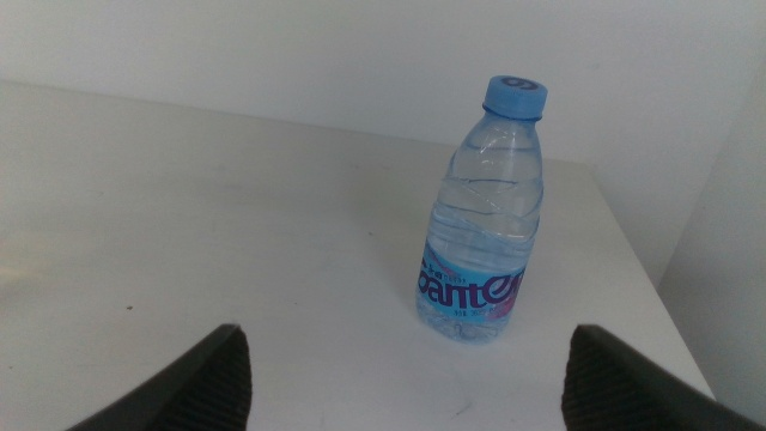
need width of the bottle
Round it. Say it as you would aloud. Answer: Six centimetres
